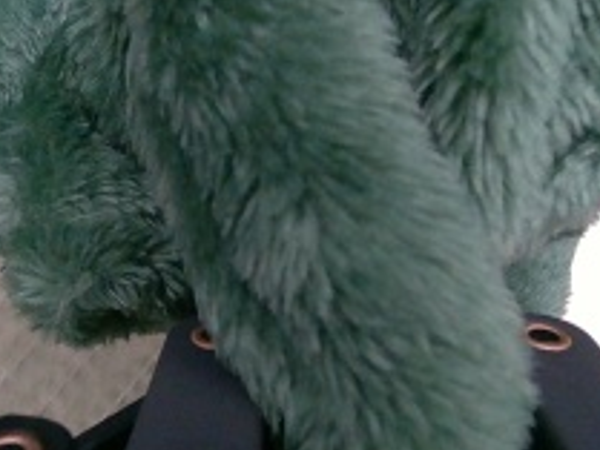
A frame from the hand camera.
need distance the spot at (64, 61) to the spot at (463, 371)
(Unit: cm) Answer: 6.8 cm
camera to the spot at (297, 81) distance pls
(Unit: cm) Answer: 6.7 cm
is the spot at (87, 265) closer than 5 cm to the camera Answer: no
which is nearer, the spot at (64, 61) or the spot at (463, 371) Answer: the spot at (463, 371)
